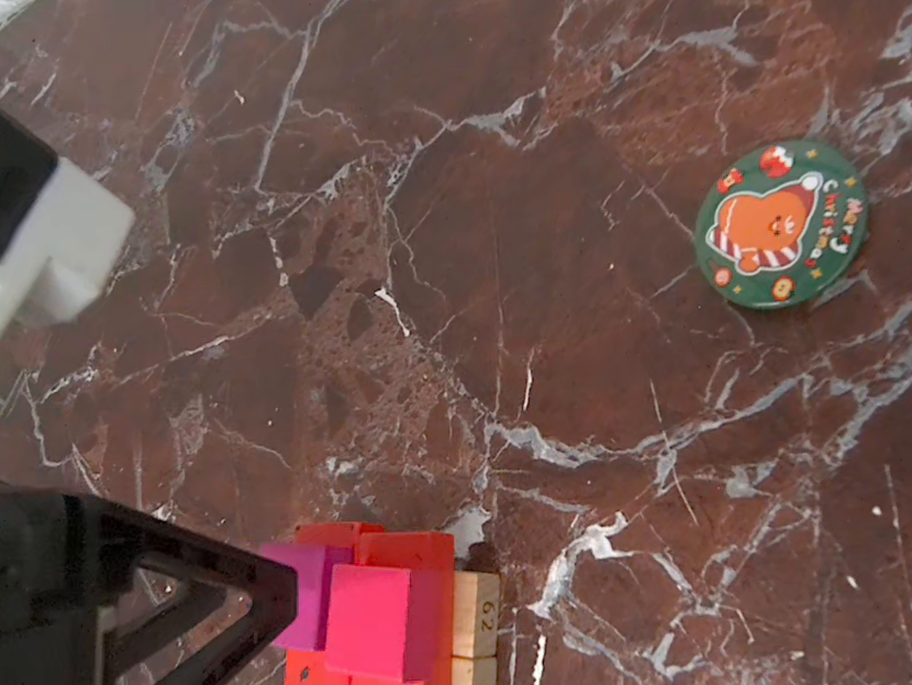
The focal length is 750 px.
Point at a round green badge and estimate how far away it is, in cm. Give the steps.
Position in the image: (781, 219)
Endpoints: (731, 166), (831, 282)
Size in the image = sqrt((831 - 731)**2 + (282 - 166)**2) = 153 px
Physical size ~ 4.7 cm
Depth = focal length * physical size / size in the image = 750 * 4.7 / 153 = 23.0 cm
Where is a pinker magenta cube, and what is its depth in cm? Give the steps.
Position in the image: (386, 631)
Endpoints: (327, 620), (449, 629)
Size in the image = sqrt((449 - 327)**2 + (629 - 620)**2) = 122 px
Physical size ~ 3.7 cm
Depth = focal length * physical size / size in the image = 750 * 3.7 / 122 = 22.7 cm
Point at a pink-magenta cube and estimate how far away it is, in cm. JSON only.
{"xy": [312, 562], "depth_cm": 23.8}
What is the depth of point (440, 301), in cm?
29.0
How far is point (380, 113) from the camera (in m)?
0.329
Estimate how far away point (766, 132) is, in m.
0.234
